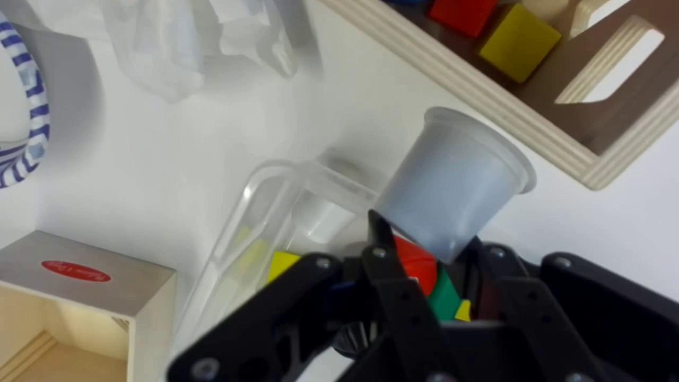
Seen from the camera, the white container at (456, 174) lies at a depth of 14.2 cm.
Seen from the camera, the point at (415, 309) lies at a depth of 9.2 cm.
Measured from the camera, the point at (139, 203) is 32.3 cm away.
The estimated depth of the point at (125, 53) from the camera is 23.4 cm.
